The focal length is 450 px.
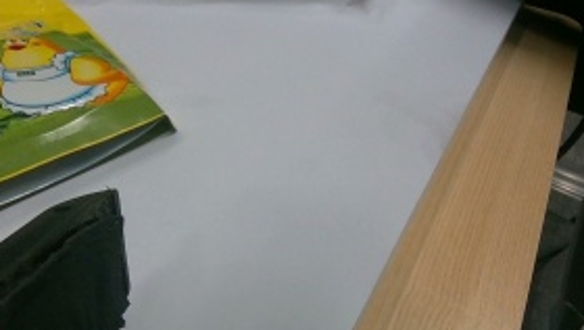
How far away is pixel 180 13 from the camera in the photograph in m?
0.317

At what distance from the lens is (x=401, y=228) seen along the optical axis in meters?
0.187

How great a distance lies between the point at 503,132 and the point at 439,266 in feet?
0.402

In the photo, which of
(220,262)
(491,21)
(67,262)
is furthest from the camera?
(491,21)

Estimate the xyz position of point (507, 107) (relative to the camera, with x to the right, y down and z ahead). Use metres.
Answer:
(0.143, -0.038, 0.299)

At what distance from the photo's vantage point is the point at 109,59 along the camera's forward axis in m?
0.236

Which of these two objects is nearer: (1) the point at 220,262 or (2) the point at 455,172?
(1) the point at 220,262

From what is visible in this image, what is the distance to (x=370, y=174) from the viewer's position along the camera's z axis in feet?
0.690

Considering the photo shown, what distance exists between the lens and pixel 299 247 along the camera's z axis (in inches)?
6.88

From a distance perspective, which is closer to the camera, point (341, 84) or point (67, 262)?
point (67, 262)

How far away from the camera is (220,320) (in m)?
0.149

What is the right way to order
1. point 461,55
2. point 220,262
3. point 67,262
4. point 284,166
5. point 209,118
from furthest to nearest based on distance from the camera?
point 461,55, point 209,118, point 284,166, point 220,262, point 67,262

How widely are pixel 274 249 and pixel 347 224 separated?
3.3 cm

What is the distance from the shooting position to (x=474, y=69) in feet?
0.959

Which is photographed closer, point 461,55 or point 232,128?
point 232,128

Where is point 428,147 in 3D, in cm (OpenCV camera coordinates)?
(6.9, -0.9, 23.0)

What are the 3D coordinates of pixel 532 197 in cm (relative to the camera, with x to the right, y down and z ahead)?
(12.9, 1.7, 23.8)

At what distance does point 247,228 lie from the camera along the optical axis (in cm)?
18.0

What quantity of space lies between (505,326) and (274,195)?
10.9 centimetres

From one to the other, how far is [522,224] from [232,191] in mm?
145

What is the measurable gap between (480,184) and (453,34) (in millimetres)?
137

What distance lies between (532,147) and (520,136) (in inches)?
0.40

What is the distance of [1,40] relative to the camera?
0.229 m
